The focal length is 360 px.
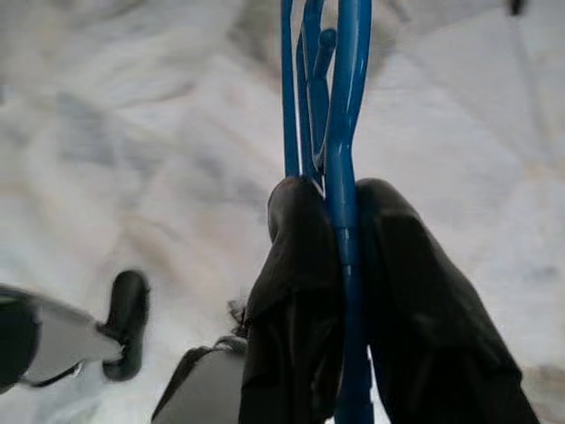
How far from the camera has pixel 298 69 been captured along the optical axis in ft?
0.483

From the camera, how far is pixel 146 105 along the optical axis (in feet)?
2.514

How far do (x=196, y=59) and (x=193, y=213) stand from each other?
35.4 centimetres

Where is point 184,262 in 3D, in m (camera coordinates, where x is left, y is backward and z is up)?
(0.179, -0.664, -0.099)

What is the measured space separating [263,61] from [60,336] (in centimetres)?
60.6

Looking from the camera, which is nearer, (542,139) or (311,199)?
(311,199)

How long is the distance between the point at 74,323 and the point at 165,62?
59.3 cm

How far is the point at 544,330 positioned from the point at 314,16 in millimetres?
712

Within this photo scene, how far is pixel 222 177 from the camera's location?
682 millimetres

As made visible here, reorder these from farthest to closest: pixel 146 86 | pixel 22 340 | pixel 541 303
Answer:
pixel 146 86, pixel 541 303, pixel 22 340

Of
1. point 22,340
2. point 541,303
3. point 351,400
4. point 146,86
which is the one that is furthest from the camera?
point 146,86

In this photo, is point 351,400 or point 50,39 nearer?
point 351,400

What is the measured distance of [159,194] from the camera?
686 mm

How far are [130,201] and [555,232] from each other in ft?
2.585

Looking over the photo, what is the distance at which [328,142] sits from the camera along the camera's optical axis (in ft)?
0.274

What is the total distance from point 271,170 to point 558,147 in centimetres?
53.8

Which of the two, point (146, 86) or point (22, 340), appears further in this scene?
point (146, 86)

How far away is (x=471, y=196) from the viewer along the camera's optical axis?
2.159ft

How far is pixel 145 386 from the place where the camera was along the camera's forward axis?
63.4 centimetres

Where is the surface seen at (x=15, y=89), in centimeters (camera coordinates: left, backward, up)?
(61.6, -82.8, 27.7)

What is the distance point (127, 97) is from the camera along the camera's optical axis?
30.87 inches

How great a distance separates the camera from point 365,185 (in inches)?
3.35

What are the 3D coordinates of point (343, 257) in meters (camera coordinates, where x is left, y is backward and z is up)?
(-0.013, -0.074, -0.010)
